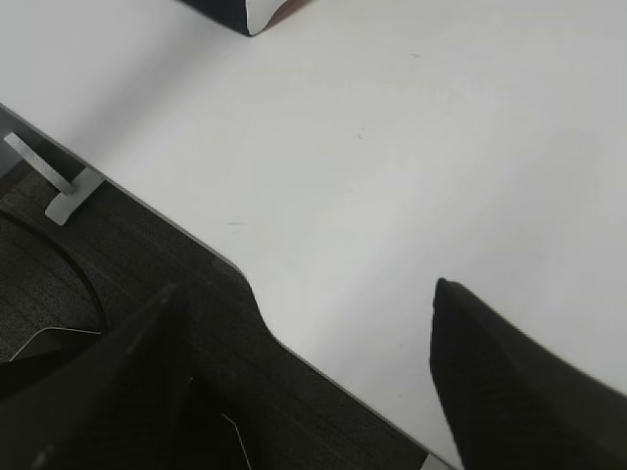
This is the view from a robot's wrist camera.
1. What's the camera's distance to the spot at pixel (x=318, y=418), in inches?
48.5 inches.
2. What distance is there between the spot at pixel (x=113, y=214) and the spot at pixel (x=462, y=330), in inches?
60.6 inches.
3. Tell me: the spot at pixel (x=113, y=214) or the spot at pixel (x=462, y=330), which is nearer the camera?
The spot at pixel (x=462, y=330).
